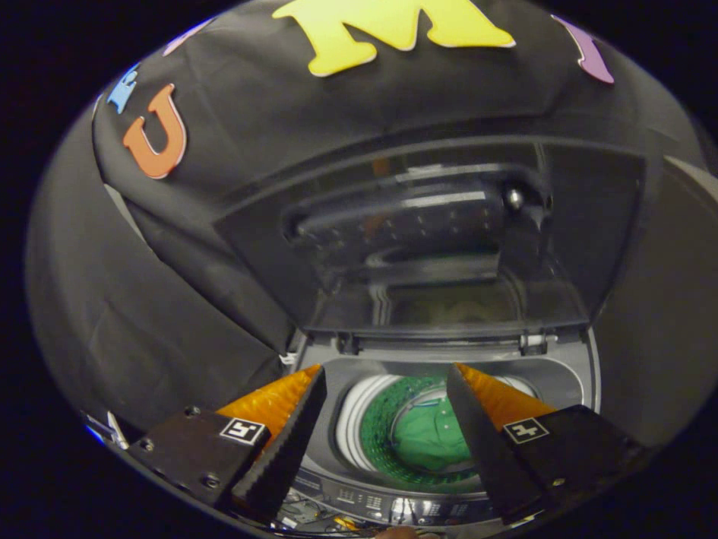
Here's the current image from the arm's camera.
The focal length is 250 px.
Depth to the top-loading washing machine at pixel (566,378), please.
17.4 cm.
please estimate depth for the spot at pixel (412,352)
28.5 cm.
Estimate, in the real 3D scene, the distance from the top-loading washing machine at pixel (566,378) to the spot at pixel (348,452).
33.3 cm.
How far is the spot at pixel (412,352) to the spot at pixel (360,96)?
47.4 cm.
Which is more close to camera, the spot at pixel (349,99) or the spot at pixel (188,342)?
The spot at pixel (349,99).
the depth at the spot at pixel (348,452)?
27.4 cm.
How far would I have to move to get from the spot at pixel (188,342) to the spot at pixel (294,342) in a straight line?
50.5 cm.
Given the spot at pixel (294,342) and the spot at pixel (360,96), return the one farther from the camera.
The spot at pixel (294,342).
